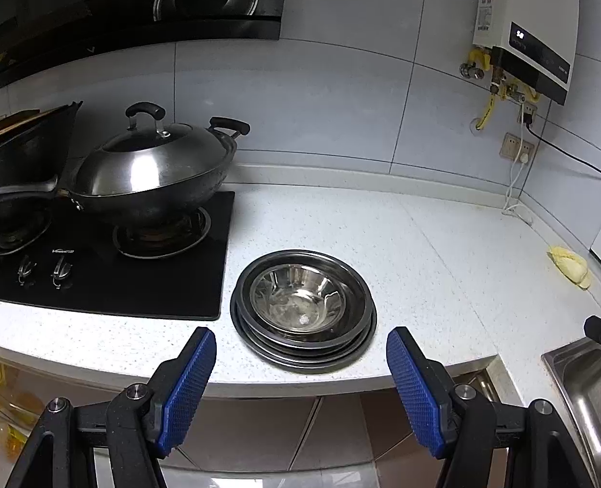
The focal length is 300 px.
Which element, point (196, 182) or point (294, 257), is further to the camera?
point (294, 257)

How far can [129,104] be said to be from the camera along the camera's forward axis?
2.031 ft

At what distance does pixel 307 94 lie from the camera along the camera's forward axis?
2.223 feet

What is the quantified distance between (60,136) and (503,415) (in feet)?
2.269

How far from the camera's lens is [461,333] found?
0.436 m

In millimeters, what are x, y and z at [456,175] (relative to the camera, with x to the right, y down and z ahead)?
(506, -227, 857)

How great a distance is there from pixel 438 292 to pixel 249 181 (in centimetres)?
54.4

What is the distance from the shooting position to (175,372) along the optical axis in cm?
8.1

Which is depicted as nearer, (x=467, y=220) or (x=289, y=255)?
(x=289, y=255)

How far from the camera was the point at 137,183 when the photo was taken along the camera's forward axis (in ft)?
1.247

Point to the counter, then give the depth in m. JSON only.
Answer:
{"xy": [417, 238], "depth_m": 0.658}

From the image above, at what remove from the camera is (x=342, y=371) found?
0.366m

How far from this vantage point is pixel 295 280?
45.4 cm

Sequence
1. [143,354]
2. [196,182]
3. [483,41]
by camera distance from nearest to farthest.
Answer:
1. [143,354]
2. [196,182]
3. [483,41]

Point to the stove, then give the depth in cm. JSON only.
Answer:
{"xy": [103, 267], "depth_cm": 45.5}

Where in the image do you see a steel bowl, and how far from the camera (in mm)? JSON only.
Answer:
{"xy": [297, 299], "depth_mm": 447}

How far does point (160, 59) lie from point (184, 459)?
1.094 metres

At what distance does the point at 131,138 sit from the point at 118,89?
32.7 centimetres

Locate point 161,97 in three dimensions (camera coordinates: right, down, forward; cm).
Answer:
(-34.8, -37.6, 62.8)

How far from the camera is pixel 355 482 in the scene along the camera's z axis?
2.721 ft
